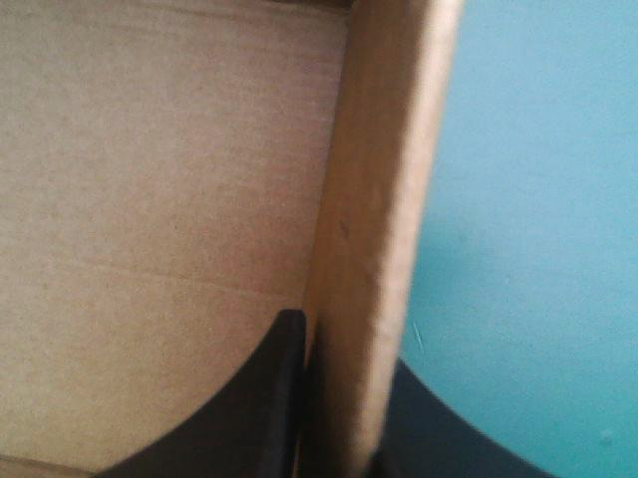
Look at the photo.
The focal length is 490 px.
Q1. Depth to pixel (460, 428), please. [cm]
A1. 7.2

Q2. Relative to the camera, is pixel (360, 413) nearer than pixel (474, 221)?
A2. Yes.

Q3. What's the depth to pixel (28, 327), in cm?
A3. 17.4

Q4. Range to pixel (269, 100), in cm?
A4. 15.8

